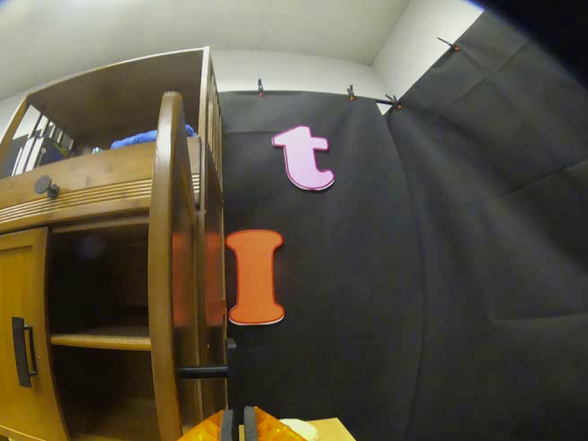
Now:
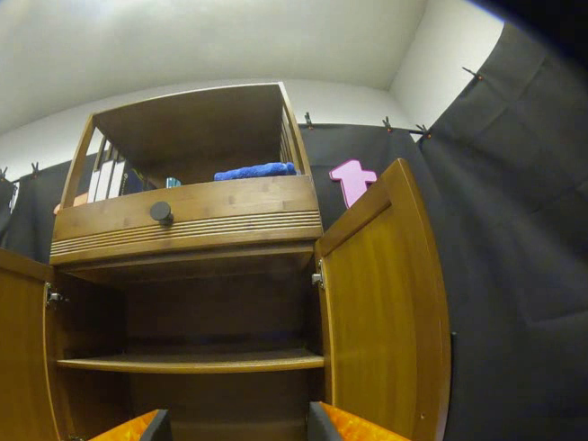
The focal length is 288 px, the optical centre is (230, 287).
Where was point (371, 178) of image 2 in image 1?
[321, 146]
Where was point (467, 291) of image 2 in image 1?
[422, 274]
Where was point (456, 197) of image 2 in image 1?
[419, 171]
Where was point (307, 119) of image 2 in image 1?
[259, 86]
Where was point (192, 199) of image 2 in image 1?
[77, 170]
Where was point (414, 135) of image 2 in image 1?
[382, 105]
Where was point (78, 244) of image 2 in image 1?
out of view
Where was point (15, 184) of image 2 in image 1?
out of view
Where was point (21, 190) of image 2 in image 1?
out of view
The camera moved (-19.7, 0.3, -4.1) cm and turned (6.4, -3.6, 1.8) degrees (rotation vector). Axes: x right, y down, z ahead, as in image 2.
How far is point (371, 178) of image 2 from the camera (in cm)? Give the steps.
In image 1: (321, 146)
Lens distortion: too large to triangulate
Estimated depth ≈ 97.6 cm
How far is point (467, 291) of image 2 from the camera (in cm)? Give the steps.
In image 1: (422, 274)
Lens distortion: too large to triangulate
Estimated depth ≈ 83.8 cm
